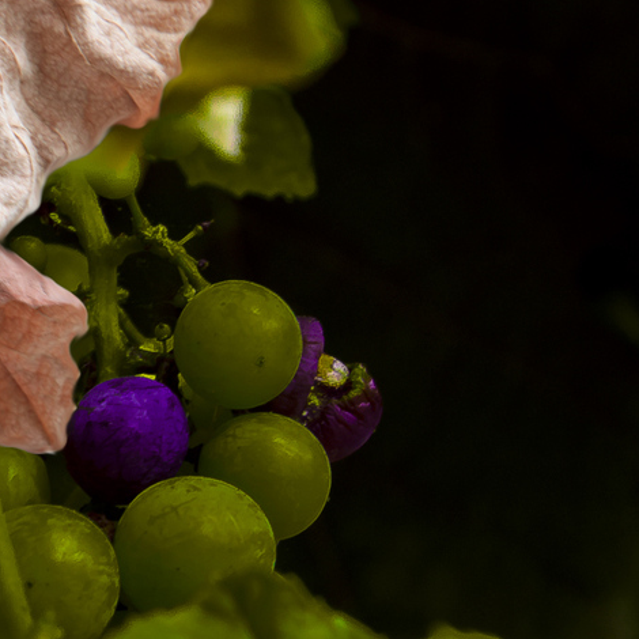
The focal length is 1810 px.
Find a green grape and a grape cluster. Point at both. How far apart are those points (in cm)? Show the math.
Green grape: at (56, 573), depth ≈ 19.4 cm
Grape cluster: at (163, 513), depth ≈ 19.9 cm
Offset in the image plane ≈ 1.3 cm
Depth offset = 19.9 − 19.4 = 0.5 cm
Distance = √(offset in the image plane² + depth offset²) = √(1.3² + 0.5²) = 1.4 cm
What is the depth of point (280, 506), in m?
0.211
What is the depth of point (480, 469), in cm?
27.3
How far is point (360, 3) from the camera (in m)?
0.264
